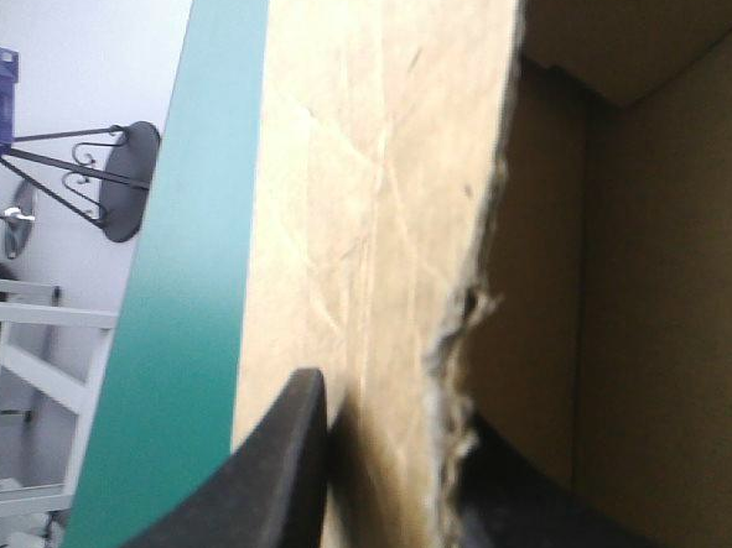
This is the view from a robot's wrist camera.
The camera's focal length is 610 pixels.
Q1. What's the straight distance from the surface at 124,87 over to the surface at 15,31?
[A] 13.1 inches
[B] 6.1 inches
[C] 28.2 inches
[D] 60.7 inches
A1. D

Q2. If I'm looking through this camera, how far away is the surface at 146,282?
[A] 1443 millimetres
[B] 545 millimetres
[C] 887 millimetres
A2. B

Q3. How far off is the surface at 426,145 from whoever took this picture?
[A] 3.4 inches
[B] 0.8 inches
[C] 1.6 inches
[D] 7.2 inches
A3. A

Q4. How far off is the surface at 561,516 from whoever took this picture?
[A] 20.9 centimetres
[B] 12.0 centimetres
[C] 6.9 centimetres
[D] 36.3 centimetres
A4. C

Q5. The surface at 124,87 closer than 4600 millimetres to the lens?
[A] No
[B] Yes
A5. B

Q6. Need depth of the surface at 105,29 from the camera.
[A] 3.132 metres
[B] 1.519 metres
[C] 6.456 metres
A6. A

